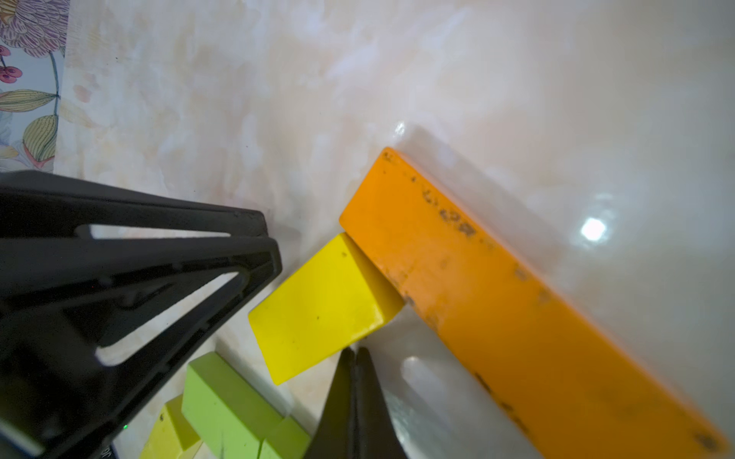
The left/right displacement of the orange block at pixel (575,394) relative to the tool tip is 4.6 centimetres right.
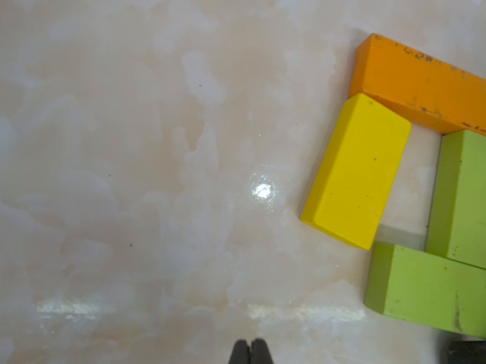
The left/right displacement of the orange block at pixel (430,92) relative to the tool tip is 8.6 centimetres right.
